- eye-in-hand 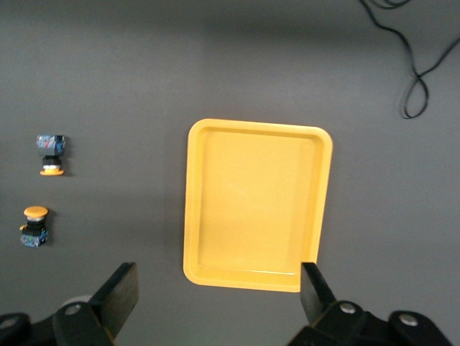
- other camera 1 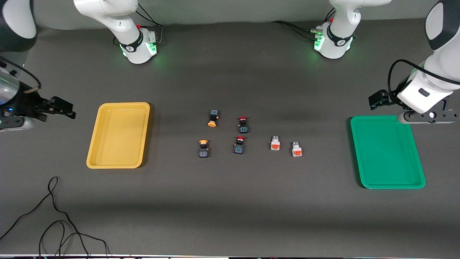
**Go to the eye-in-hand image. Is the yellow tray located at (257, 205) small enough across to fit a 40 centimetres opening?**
Yes.

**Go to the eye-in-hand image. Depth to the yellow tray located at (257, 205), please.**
Roughly 55.9 centimetres.

